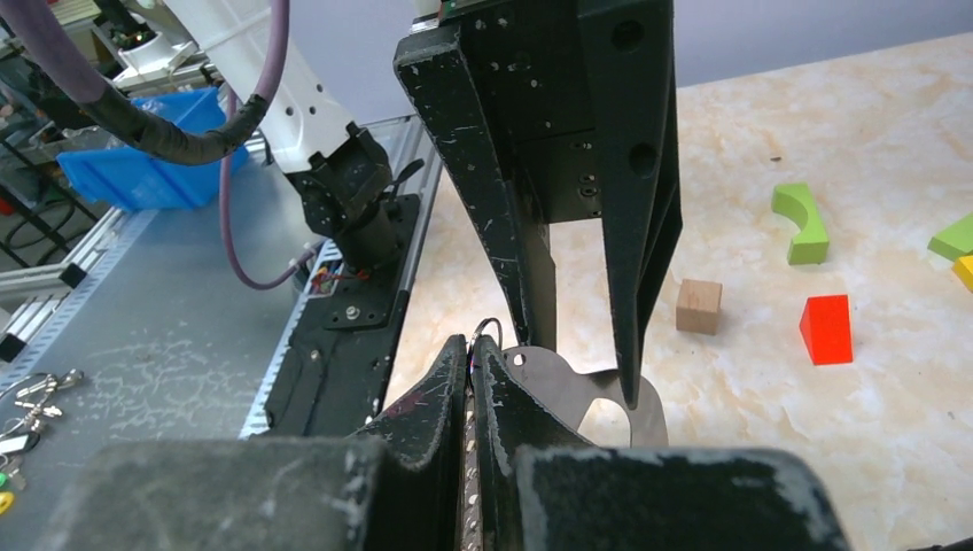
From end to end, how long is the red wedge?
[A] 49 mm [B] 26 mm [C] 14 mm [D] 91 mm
[A] 49 mm
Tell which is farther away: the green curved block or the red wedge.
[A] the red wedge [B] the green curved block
[B] the green curved block
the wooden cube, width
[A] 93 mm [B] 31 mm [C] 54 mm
[B] 31 mm
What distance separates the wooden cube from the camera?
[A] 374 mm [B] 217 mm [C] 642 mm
[A] 374 mm
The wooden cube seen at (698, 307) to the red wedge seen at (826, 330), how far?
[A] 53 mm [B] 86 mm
[B] 86 mm
